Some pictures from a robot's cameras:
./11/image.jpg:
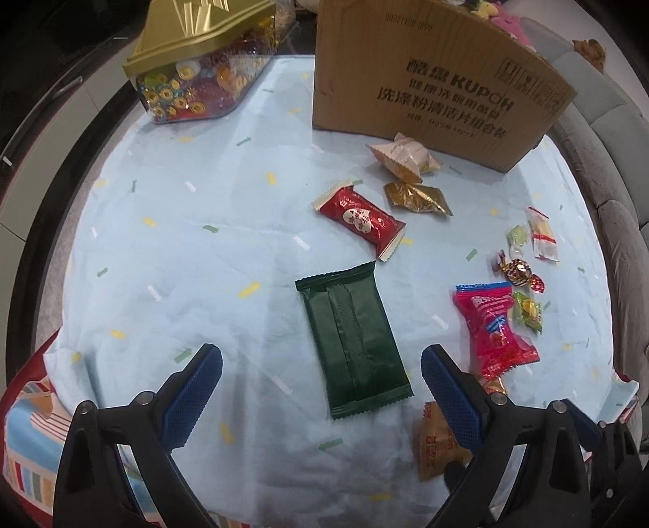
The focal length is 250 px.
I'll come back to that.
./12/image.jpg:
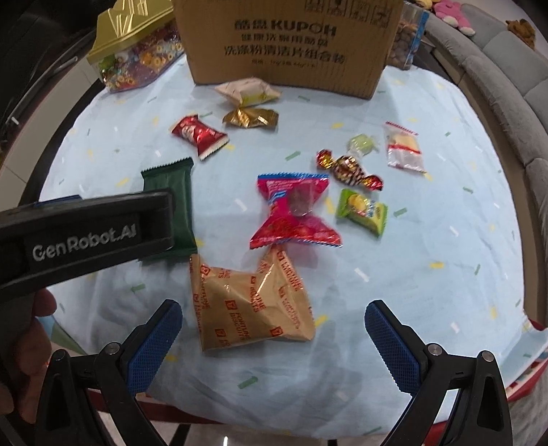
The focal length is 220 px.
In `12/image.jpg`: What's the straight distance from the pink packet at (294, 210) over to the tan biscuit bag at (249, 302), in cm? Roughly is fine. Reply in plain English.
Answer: Somewhere around 6 cm.
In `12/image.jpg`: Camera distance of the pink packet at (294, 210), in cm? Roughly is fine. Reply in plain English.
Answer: It's roughly 14 cm from the lens.
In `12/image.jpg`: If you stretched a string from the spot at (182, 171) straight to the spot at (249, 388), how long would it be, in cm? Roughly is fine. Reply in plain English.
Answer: About 19 cm.
